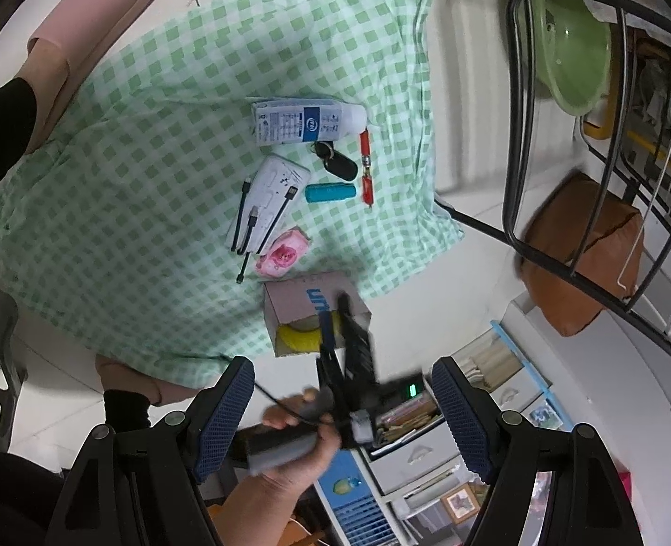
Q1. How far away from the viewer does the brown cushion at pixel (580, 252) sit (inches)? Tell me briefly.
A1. Approximately 10 inches.

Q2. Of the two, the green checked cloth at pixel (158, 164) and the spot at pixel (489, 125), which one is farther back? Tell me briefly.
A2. The spot at pixel (489, 125), by depth.

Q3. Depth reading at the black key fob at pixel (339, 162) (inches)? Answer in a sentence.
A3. I'd estimate 14 inches.

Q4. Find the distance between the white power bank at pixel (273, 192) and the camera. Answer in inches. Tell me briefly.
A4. Approximately 13 inches.

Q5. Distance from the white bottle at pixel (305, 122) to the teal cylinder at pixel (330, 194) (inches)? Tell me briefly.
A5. About 5 inches.

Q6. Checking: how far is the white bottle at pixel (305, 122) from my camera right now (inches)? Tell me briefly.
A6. 11 inches.

